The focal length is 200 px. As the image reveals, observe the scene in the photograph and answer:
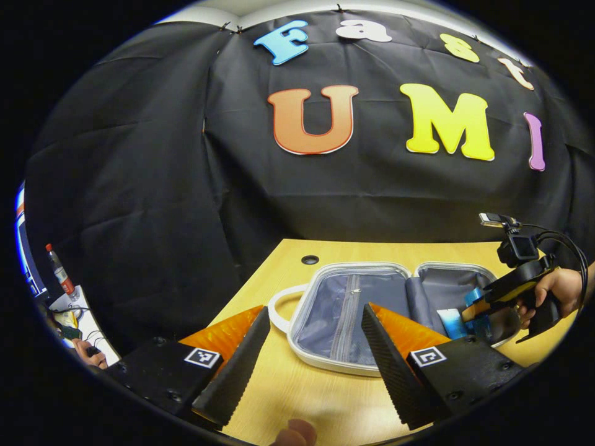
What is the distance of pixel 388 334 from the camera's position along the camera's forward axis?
8.7cm

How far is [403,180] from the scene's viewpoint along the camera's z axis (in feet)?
1.731

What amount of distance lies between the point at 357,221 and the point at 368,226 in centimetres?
4.0

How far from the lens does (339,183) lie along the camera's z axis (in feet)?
1.956

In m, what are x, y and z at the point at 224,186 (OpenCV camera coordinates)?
(-0.269, -0.150, 0.670)

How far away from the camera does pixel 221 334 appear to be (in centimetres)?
9.2

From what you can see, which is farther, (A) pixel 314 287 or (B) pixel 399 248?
(B) pixel 399 248

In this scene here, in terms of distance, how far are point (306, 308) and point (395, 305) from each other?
157 millimetres

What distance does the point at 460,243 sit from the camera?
0.513 metres

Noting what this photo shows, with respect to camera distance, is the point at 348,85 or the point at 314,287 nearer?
the point at 314,287

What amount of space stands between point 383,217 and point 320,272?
0.339 m

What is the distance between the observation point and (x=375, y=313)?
0.376 ft

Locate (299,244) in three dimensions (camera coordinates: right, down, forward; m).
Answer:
(0.007, 0.083, 0.653)

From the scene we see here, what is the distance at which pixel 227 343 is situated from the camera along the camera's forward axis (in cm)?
8.3

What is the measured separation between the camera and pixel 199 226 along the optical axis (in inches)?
24.86

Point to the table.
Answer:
[308, 397]

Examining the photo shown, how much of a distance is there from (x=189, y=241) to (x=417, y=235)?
2.552 ft
